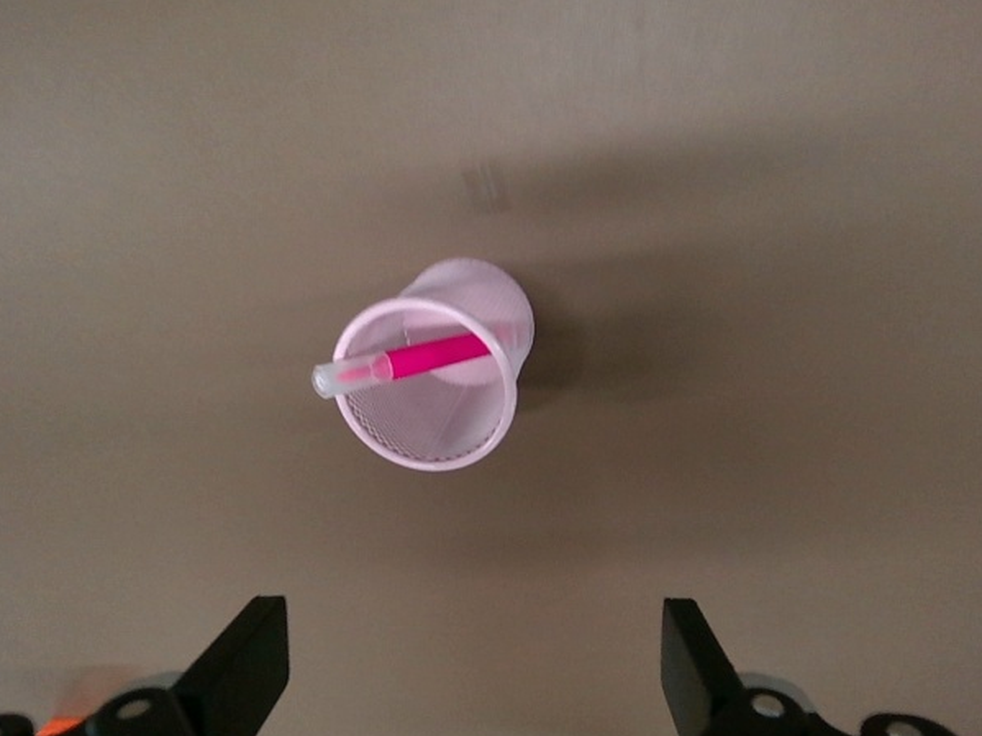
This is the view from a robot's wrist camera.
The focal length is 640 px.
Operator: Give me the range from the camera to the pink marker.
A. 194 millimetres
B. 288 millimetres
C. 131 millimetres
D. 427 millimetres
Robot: B
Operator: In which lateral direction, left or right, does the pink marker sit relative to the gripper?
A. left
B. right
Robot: A
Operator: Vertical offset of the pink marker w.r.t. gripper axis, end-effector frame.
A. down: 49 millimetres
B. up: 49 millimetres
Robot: B
